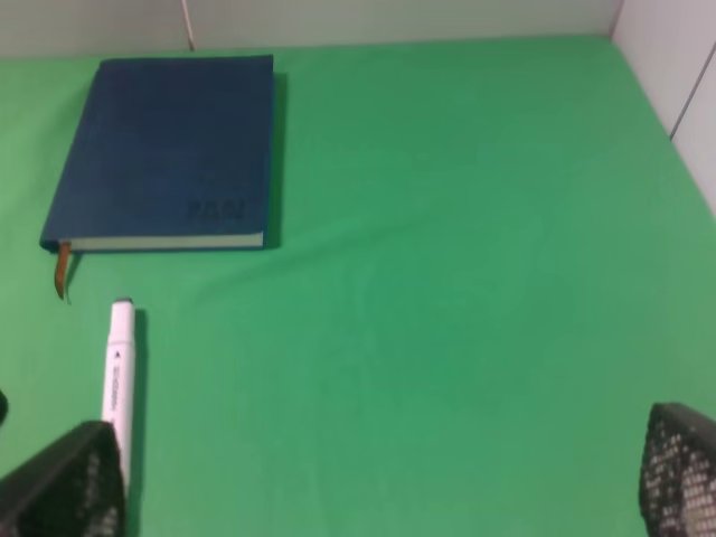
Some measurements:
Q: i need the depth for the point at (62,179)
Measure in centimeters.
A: 52 cm
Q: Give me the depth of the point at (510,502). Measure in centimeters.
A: 39 cm
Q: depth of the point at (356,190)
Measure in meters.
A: 0.54 m
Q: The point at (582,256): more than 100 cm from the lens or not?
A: No
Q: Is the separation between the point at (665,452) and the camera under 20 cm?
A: Yes
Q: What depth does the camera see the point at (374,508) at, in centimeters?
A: 38 cm
